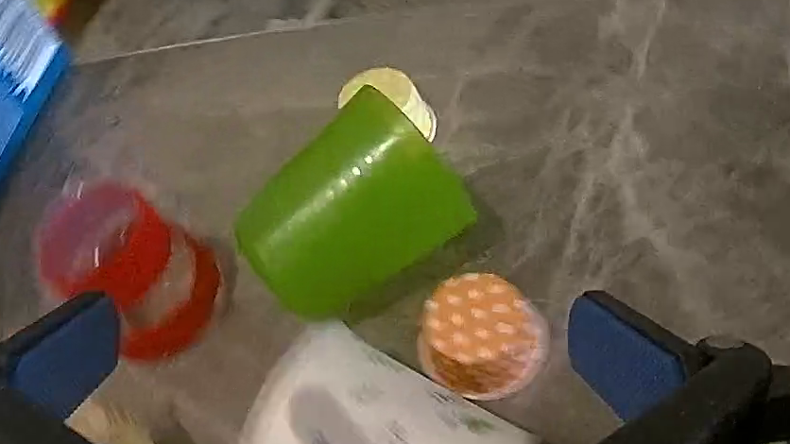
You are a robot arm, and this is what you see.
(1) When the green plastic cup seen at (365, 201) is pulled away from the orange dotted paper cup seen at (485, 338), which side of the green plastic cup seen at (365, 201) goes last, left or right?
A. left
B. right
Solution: B
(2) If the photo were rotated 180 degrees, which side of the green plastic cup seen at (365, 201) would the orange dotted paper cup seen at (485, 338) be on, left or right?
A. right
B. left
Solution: B
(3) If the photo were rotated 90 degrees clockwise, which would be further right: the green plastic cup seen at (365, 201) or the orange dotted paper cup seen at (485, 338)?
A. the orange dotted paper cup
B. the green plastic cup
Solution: B
